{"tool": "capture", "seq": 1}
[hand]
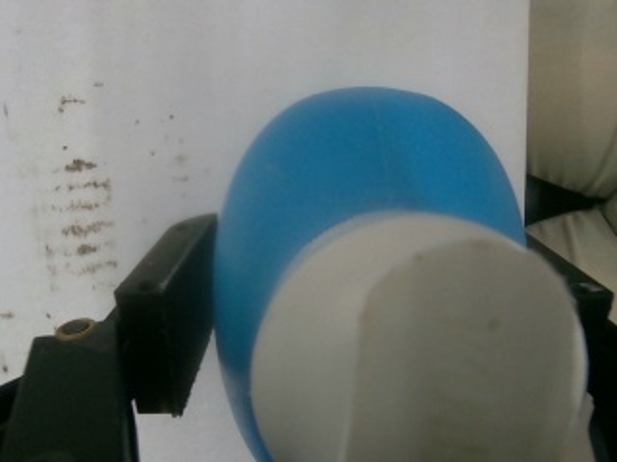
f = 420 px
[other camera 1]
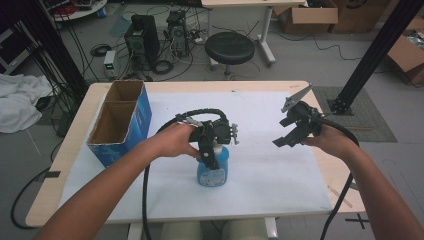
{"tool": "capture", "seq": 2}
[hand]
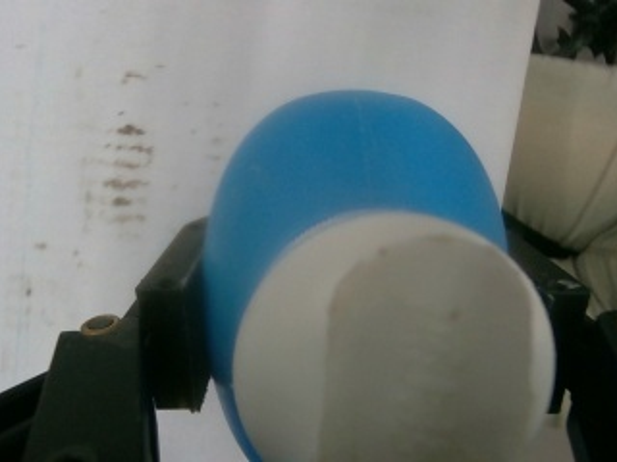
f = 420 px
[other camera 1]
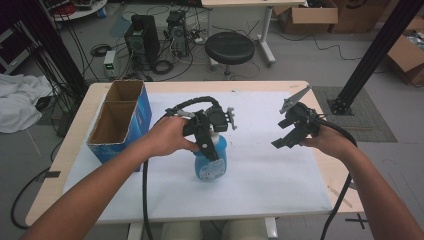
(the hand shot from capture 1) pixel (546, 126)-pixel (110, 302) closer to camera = pixel (110, 302)
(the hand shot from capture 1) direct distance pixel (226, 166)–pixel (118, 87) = 7 cm
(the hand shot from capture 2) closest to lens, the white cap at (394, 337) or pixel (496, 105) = the white cap at (394, 337)
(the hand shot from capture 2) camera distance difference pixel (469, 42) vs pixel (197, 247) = 16 cm
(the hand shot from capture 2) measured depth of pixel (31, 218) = 26 cm
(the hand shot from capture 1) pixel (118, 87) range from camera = 21 cm
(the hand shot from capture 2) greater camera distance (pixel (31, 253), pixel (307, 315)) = pixel (31, 253)
